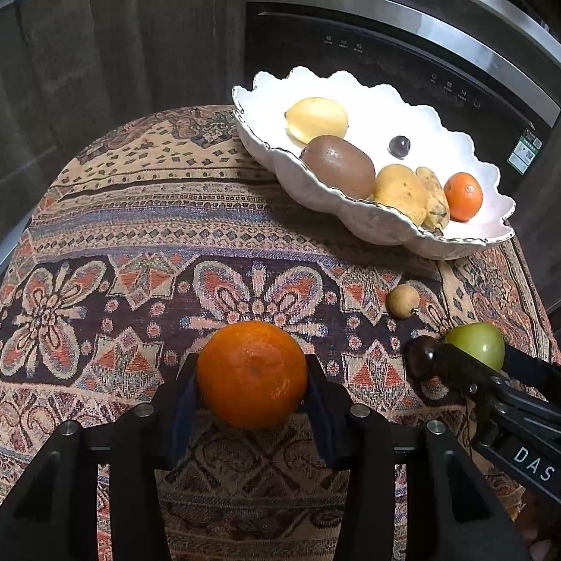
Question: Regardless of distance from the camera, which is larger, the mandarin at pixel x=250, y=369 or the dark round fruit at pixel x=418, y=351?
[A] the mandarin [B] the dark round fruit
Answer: A

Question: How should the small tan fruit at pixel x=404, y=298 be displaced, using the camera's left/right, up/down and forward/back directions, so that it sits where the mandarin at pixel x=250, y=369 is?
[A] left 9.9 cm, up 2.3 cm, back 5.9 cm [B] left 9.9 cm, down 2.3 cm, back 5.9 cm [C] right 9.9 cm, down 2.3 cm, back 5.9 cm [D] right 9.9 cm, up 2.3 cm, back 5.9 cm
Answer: B

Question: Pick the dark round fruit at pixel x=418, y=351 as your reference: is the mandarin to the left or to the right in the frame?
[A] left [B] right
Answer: A

